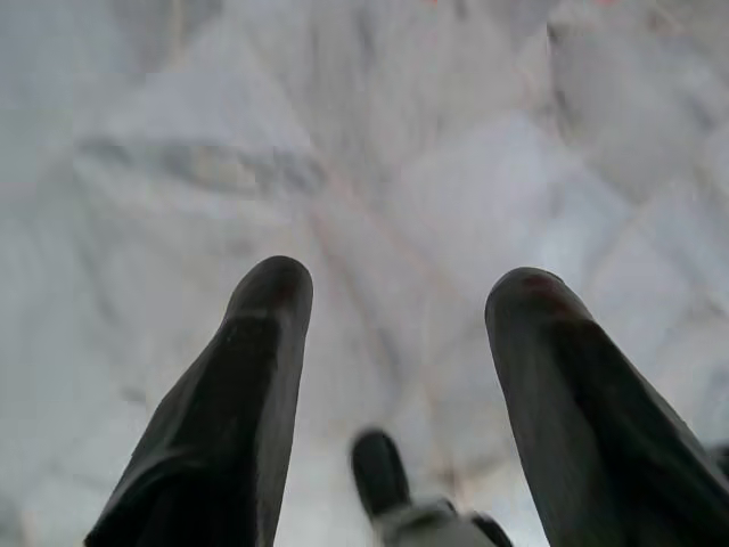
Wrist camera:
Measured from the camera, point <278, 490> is 2.8 inches away.
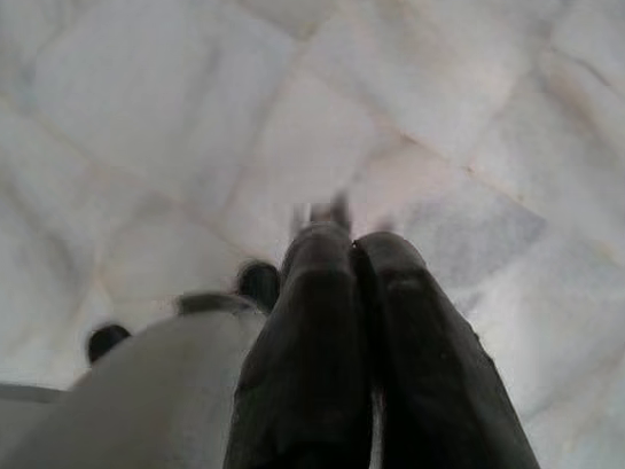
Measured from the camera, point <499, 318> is 24.5 inches away.
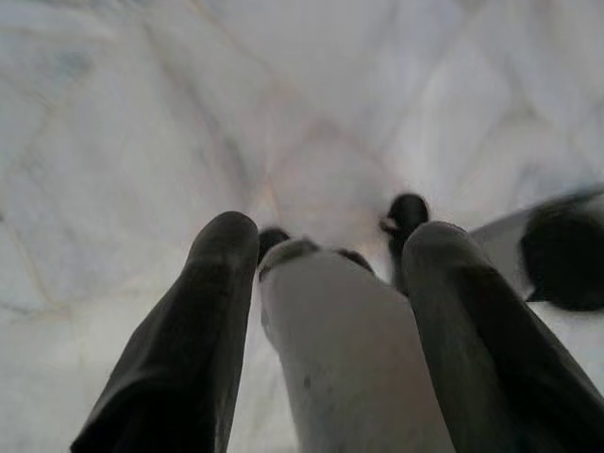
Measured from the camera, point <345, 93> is 24.3 inches away.
